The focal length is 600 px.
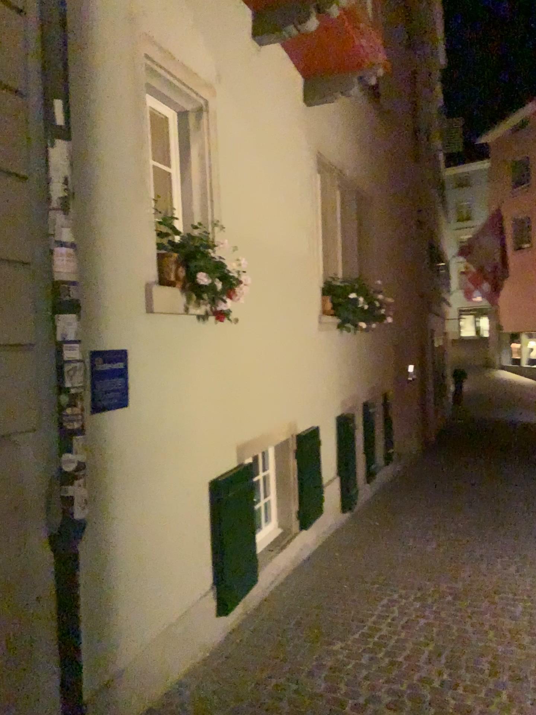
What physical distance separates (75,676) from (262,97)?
3931mm

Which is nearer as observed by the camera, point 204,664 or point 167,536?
point 167,536

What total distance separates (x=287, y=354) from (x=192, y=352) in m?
1.62

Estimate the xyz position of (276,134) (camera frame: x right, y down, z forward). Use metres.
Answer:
(0.08, -1.74, 4.81)

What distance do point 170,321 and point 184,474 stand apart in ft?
2.80

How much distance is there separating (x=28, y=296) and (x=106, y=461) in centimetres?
84

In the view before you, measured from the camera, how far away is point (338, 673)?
10.6ft

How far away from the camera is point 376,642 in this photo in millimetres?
3566

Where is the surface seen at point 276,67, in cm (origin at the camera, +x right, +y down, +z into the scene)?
(8, -228, 482)

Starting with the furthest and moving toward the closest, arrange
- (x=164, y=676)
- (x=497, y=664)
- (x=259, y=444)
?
(x=259, y=444) > (x=497, y=664) > (x=164, y=676)

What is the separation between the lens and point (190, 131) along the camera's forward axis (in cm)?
358

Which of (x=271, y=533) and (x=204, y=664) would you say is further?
(x=271, y=533)

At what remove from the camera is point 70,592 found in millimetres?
2412

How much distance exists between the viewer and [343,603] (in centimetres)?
413

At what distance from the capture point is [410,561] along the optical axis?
4910mm

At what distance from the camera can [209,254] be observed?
3.24m

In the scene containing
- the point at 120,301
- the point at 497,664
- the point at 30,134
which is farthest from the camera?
the point at 497,664

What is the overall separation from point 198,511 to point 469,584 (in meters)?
2.30

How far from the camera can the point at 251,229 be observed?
4328 millimetres

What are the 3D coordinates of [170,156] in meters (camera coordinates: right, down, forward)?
(-0.54, -1.07, 3.32)

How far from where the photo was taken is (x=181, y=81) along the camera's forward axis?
3.40 meters

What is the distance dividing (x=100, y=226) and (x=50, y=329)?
0.64 m

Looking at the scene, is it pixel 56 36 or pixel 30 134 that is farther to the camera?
pixel 56 36
